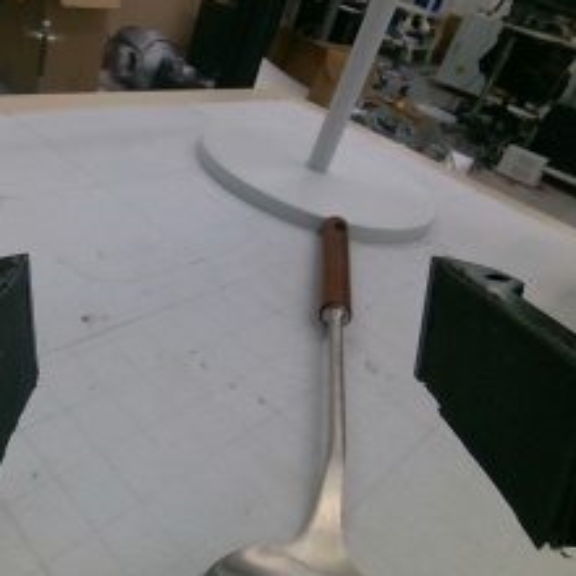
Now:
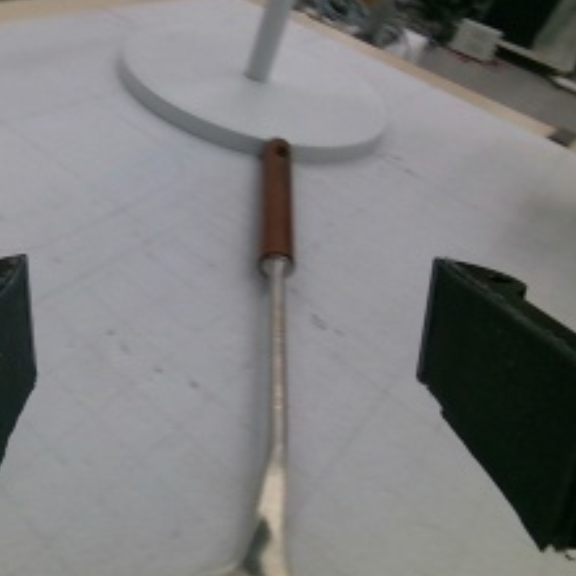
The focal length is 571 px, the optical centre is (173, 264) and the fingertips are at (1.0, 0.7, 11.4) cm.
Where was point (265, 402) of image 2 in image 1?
[325, 420]
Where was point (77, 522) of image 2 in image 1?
[164, 490]
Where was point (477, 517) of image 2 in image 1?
[516, 541]
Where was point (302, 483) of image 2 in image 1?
[357, 489]
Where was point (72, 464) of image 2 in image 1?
[160, 446]
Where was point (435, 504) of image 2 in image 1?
[478, 524]
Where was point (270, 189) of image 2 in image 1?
[330, 256]
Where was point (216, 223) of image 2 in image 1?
[281, 280]
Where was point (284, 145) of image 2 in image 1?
[341, 221]
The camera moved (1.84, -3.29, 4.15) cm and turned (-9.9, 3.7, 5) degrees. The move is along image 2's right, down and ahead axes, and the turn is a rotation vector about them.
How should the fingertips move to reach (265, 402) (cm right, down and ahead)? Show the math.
In image 1: (325, 420)
Lens distortion: small
Without the rotation = (325, 420) rotated by (9.9, -3.7, -5) degrees = (290, 305)
Shift in y = 305 − 402 = -97 px
Pixels from centre = 305 − 264 = 41 px
Depth = (focal length × move down − pixels from centre × move ahead) ÷ shift = (571 × (-3.29) − 41 × 4.15) ÷ (-97) = (-1878.59 − 170.15) ÷ (-97) = -2048.74 ÷ (-97) = 21.1 cm
Right of the camera = (x − centre x) × depth ÷ focal length = (265 − 173) × 21.1 ÷ 571 = 3.4 cm
Down from the camera = (y − centre y) × depth ÷ focal length = (402 − 264) × 21.1 ÷ 571 = 5.1 cm
Offset = (right, down, depth) − fingertips = (3.4, 5.1, 21.1) − (1.0, 0.7, 11.4) = (2.4, 4.4, 9.7) cm
Between the fingers? no
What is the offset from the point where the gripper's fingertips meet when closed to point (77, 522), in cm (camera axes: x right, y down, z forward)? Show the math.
In image 1: (164, 490)
Lens distortion: small
Without the rotation = (164, 490) rotated by (9.9, -3.7, -5) degrees = (143, 384)
Shift in y = 384 − 522 = -138 px
Pixels from centre = 384 − 264 = 120 px
Depth = (focal length × move down − pixels from centre × move ahead) ÷ shift = (571 × (-3.29) − 120 × 4.15) ÷ (-138) = (-1878.59 − 498) ÷ (-138) = -2376.59 ÷ (-138) = 17.2 cm
Right of the camera = (x − centre x) × depth ÷ focal length = (77 − 173) × 17.2 ÷ 571 = -2.9 cm
Down from the camera = (y − centre y) × depth ÷ focal length = (522 − 264) × 17.2 ÷ 571 = 7.8 cm
Offset = (right, down, depth) − fingertips = (-2.9, 7.8, 17.2) − (1.0, 0.7, 11.4) = (-3.9, 7.1, 5.8) cm
Between the fingers? no
